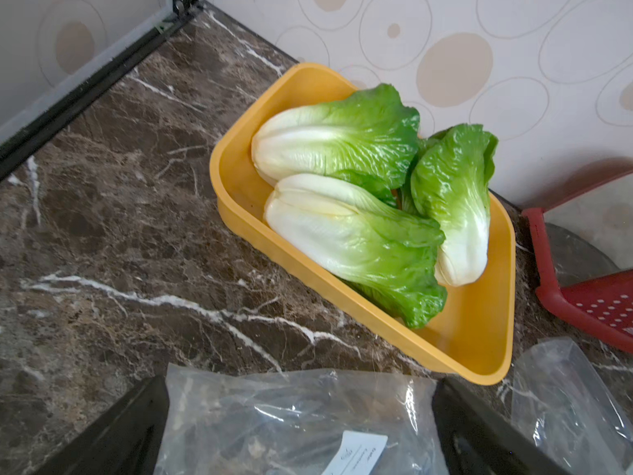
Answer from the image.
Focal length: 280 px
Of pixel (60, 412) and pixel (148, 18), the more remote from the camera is pixel (148, 18).
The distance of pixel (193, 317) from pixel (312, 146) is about 7.7in.
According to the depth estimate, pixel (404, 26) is 16.6in from the camera.
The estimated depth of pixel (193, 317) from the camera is 9.8in.
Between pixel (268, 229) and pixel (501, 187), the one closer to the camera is pixel (268, 229).
